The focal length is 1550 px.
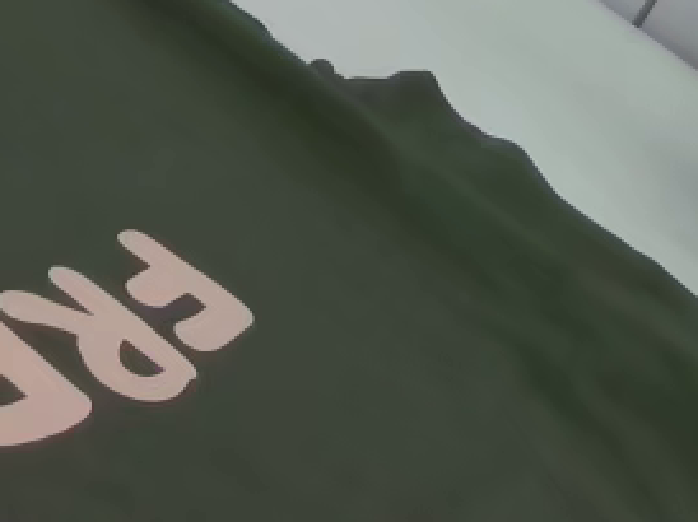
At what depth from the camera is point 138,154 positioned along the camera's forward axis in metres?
0.485

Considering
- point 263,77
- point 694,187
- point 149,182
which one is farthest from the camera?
point 694,187

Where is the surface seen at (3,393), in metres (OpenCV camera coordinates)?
(-0.078, 0.030, 0.364)

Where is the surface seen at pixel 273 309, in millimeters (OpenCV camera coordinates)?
(-21, 14, 447)

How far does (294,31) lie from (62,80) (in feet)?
0.514

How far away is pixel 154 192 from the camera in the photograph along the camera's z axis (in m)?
0.471

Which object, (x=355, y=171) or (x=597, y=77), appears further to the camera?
(x=597, y=77)

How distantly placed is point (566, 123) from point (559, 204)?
0.117 metres

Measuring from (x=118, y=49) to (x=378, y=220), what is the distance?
107mm

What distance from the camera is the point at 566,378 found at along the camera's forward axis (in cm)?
48.8

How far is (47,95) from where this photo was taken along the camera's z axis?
1.597 feet

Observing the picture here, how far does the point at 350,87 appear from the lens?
1.949 feet

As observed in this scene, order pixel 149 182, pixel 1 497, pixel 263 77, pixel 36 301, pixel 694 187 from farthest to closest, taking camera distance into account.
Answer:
pixel 694 187, pixel 263 77, pixel 149 182, pixel 36 301, pixel 1 497

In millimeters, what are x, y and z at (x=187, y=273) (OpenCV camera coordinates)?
(-45, 3, 443)

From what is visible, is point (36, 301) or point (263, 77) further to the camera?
point (263, 77)

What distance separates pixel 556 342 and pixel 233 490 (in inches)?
6.28

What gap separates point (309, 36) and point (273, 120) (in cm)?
10.4

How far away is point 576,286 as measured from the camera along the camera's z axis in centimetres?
52.5

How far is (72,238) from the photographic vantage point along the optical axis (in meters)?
0.430

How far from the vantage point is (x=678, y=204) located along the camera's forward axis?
68.8 centimetres

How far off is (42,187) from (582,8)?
504 millimetres

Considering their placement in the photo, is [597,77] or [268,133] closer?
[268,133]

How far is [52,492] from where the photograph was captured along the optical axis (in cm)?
34.6
